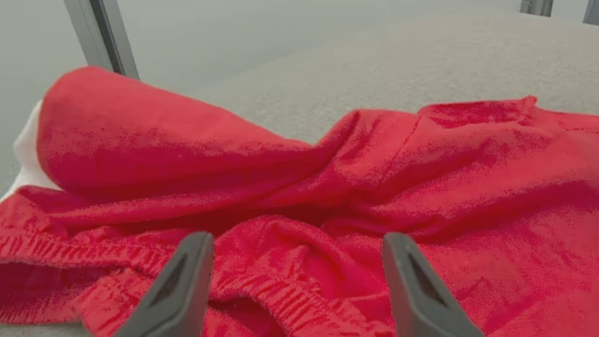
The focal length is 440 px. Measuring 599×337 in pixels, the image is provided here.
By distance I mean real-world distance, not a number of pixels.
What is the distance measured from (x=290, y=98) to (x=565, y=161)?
0.728 feet

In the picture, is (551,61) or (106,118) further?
(551,61)

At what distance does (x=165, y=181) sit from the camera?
0.618 ft

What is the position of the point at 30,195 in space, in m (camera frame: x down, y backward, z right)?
(0.012, -0.193, -0.117)

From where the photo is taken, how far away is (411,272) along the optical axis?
8.8cm

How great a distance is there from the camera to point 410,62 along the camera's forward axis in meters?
0.421

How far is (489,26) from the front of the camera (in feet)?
1.708

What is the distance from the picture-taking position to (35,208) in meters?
0.188

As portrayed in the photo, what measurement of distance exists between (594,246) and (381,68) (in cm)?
27.0

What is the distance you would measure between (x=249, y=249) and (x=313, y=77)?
256mm

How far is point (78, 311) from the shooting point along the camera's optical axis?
0.163 metres

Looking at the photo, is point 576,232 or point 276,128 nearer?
point 576,232

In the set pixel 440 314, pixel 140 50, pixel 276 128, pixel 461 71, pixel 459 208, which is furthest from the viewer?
pixel 140 50

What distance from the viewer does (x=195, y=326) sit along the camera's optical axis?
0.274ft

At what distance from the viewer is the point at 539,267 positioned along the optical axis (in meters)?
0.174

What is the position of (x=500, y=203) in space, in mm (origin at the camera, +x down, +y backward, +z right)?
(15, -182, 85)

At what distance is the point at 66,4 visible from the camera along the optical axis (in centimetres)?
58.1

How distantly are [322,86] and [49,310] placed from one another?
269 mm

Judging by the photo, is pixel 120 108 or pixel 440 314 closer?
pixel 440 314

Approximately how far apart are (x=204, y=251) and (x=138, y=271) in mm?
89

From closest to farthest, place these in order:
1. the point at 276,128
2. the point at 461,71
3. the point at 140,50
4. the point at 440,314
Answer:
the point at 440,314 < the point at 276,128 < the point at 461,71 < the point at 140,50

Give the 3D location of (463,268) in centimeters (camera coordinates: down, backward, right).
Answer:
(4.1, -17.3, 6.7)

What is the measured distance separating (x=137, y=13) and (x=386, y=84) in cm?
41.6
